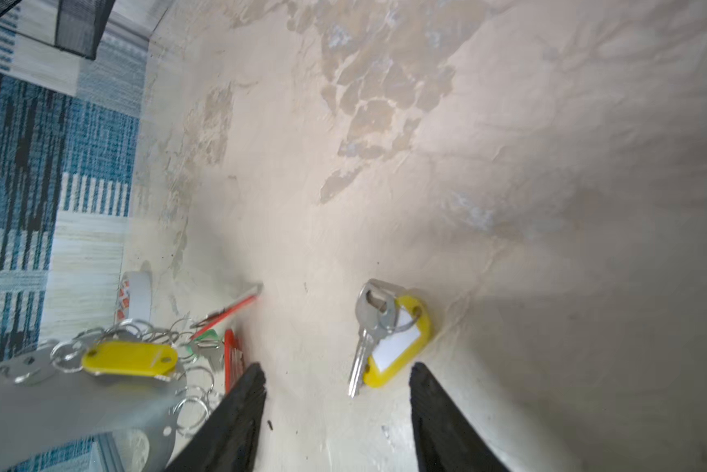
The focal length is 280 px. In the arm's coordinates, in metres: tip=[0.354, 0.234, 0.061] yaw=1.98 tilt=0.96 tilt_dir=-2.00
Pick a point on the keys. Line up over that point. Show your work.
Keys: pixel (386, 328)
Going straight down, the gripper lands at: (394, 357)
Gap right in the picture ≈ -0.003 m
Gap up in the picture ≈ 0.011 m
Picture right, in the arm's axes = (cos(yaw), sin(yaw)) = (cos(1.98), sin(1.98)) = (-0.398, 0.917)
Picture up, in the arm's axes = (-sin(yaw), cos(yaw)) = (-0.917, -0.398)
Move = gap right * picture right + gap up * picture up = -0.003 * (-0.398, 0.917) + 0.011 * (-0.917, -0.398) = (-0.009, -0.007) m
Goal = tip + move = (0.354, 0.234) + (-0.009, -0.007) = (0.345, 0.227) m
Length of the move = sqrt((-0.009)^2 + (-0.007)^2) = 0.011 m
Already lined up (within 0.02 m)? 0.011 < 0.02, so yes
